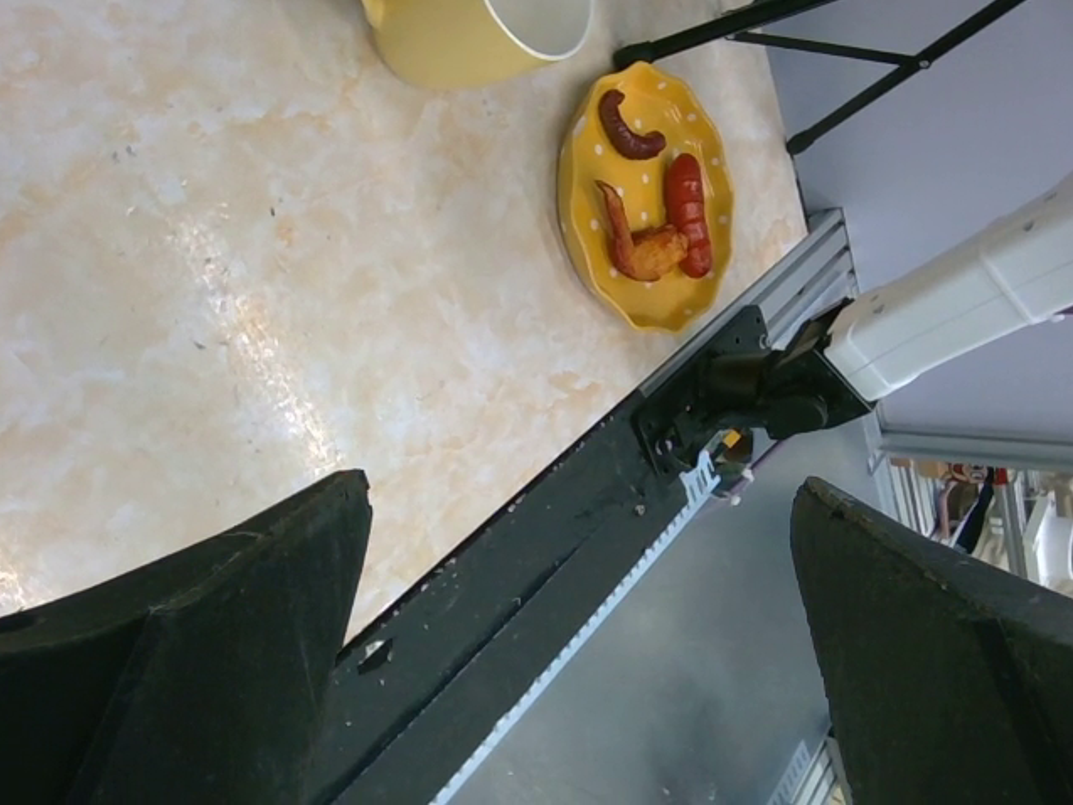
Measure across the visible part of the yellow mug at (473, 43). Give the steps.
Real span ≈ 11.2 cm
Edges: (374, 43), (583, 43)
Apparent span = 583 - 374 = 209 px
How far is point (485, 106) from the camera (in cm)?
45.2
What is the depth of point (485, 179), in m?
0.45
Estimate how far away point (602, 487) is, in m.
0.54
